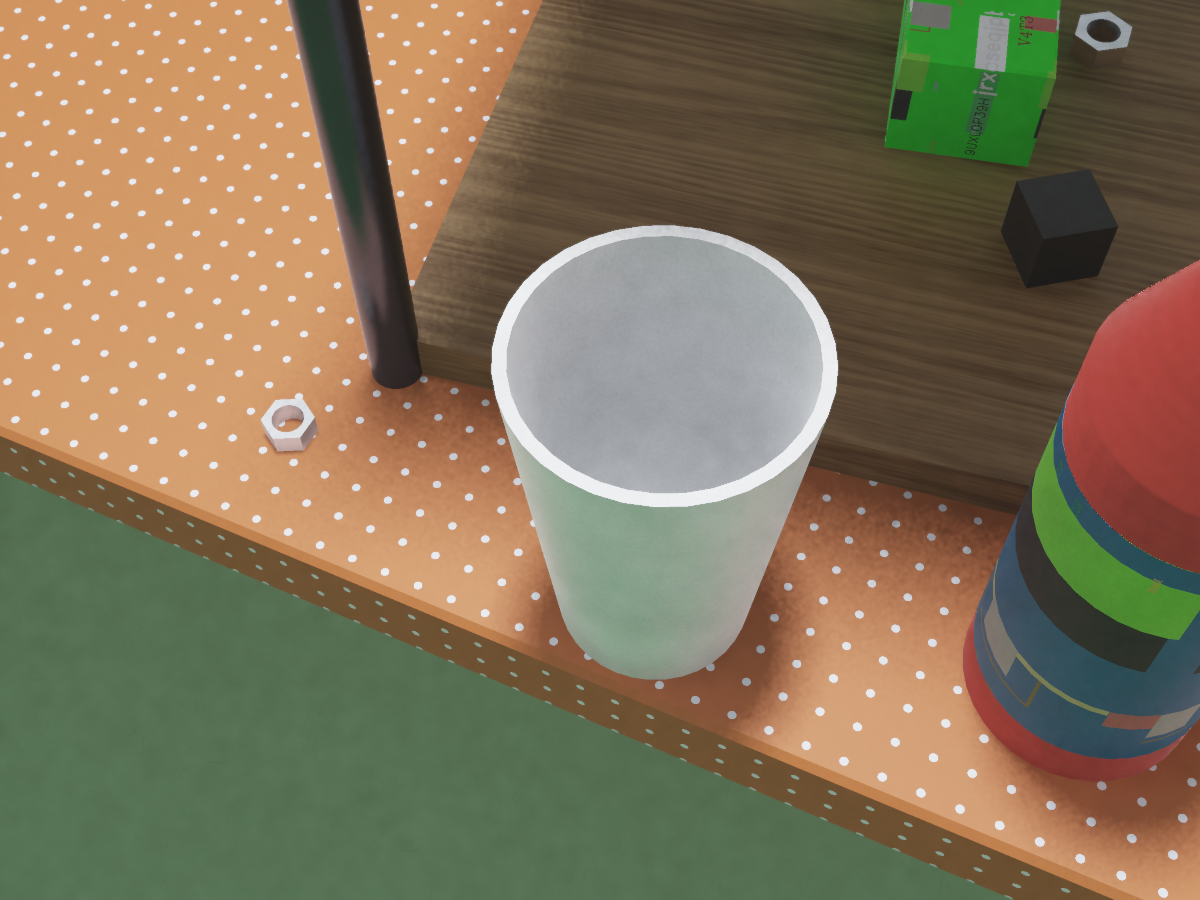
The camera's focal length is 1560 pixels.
Planning a pinch grasp: is the cup narrower than the 41mm finger gap?
Answer:
No.
gripper aperture needed for the nut at [283, 414]?
Answer:
14mm.
Find the distance between the cube at [1058, 228] and the camera.
Answer:
425mm.
Quick one: depth of the cup?
Answer:
384mm.
Measure the width of the cube at [1058, 228] from the image.
Answer:
32mm.
What depth would a depth sensor at the camera report for the nut at [283, 414]?
Answer:
435mm.
